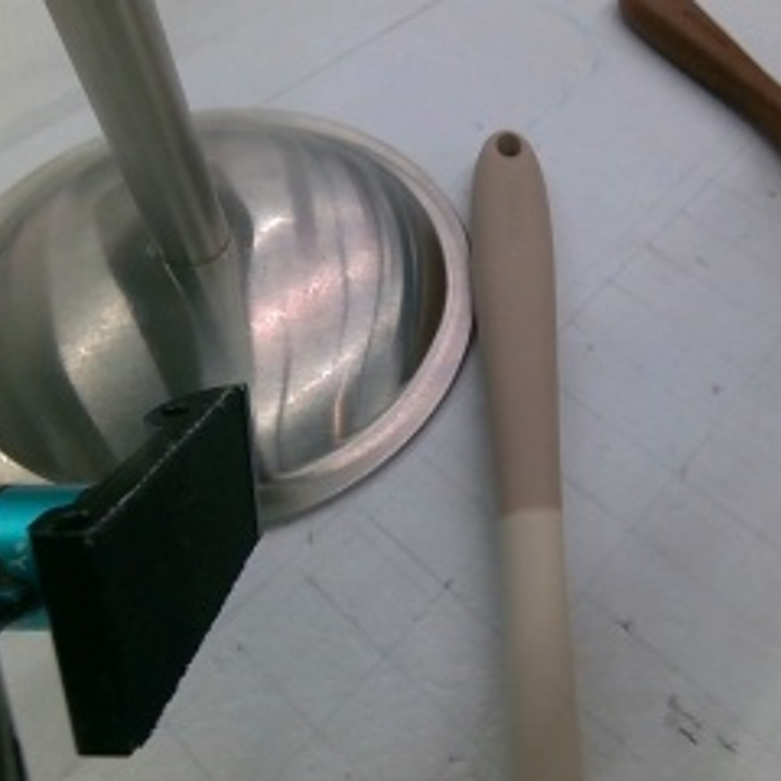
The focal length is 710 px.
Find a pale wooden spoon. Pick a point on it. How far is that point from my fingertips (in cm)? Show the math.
Where the fingertips would meet: at (522, 437), depth ≈ 11.4 cm
Pale wooden spoon: at (522, 424), depth ≈ 16.2 cm
Ahead = object depth - fingertip depth = 16.2 - 11.4 = 4.8 cm
Right of the fingertips ≈ 0.4 cm
Down from the fingertips ≈ 0.0 cm
Straight-line distance = √(ahead² + right² + down²) = √(4.8² + 0.4² + 0.0²) = 4.8 cm
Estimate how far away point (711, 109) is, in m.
0.249
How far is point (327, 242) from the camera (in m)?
0.199
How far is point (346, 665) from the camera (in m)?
0.149
